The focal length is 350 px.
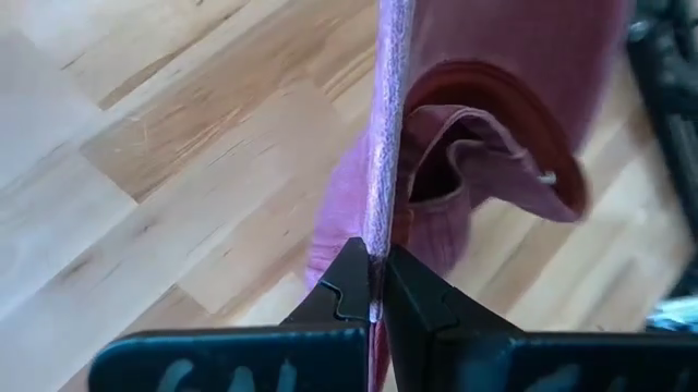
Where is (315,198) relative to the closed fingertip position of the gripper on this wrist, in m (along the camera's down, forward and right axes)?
(-0.019, 0.114, -0.033)

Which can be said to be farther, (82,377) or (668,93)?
(668,93)

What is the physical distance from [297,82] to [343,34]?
0.042 m

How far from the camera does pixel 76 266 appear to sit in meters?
0.178

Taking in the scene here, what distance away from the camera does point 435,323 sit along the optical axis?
0.061 metres

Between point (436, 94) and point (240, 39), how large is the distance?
11.4cm

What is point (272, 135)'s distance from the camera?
0.681ft

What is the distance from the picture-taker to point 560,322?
341 mm

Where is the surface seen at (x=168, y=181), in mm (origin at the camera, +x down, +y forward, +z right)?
(-10, 189, -98)

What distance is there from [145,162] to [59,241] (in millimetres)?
56

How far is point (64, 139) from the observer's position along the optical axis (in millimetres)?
169

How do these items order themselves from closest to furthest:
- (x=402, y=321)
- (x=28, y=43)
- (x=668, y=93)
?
(x=402, y=321) < (x=28, y=43) < (x=668, y=93)

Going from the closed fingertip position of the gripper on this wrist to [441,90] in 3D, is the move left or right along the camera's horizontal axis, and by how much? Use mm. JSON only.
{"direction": "right", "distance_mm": 29}

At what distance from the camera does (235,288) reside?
0.692 feet

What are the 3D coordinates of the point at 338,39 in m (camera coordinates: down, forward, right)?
(-0.097, 0.215, -0.008)

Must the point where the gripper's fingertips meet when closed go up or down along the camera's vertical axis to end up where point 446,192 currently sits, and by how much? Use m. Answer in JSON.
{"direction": "up", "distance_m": 0.022}

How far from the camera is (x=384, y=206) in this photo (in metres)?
0.093

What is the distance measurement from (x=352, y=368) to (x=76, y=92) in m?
0.199

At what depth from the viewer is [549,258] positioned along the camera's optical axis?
321 millimetres

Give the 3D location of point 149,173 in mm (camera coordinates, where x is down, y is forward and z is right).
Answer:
(-13, 185, -106)

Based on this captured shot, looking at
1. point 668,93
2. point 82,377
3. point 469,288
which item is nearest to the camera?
point 82,377

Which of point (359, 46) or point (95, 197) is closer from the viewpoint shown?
point (95, 197)

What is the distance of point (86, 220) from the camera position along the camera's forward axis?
177 millimetres

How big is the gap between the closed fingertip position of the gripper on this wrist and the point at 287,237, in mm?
121

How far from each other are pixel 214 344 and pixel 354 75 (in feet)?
0.689

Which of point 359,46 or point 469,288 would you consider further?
point 469,288

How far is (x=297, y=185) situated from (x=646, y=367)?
19.4 centimetres
